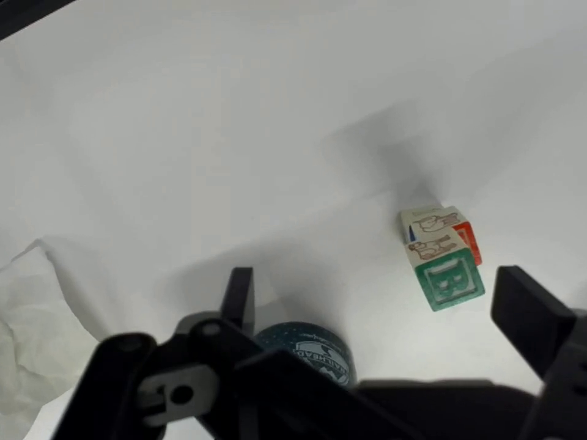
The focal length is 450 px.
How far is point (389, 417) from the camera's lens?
0.252ft

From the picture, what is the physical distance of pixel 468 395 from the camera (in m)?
0.093

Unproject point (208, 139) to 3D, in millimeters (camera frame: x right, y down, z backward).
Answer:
(-58, -55, -306)

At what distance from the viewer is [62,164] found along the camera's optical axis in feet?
1.037

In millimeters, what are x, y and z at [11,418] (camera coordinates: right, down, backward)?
(-241, 170, -382)

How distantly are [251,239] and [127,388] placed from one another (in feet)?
0.789

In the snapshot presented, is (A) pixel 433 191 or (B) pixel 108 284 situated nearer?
(A) pixel 433 191

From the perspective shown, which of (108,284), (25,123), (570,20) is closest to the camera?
(570,20)

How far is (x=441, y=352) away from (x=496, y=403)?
0.286 m

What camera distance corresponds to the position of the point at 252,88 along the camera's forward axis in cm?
29.2

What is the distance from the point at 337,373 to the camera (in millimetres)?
310

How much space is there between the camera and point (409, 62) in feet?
0.928

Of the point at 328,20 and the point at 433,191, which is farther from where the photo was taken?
the point at 433,191

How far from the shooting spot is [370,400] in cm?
8.4

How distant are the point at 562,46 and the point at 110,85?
28.5cm

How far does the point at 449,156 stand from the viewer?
0.995 feet

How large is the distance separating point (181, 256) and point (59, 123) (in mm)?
124

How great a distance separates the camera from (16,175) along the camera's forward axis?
320 millimetres

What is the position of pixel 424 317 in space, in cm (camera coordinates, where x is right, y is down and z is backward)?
(10.1, 7.6, -34.8)

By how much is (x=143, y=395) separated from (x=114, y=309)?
28.7 cm

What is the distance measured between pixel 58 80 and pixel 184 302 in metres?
0.181

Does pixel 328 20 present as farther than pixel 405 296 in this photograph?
No

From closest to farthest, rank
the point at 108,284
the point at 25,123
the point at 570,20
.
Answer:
the point at 570,20
the point at 25,123
the point at 108,284
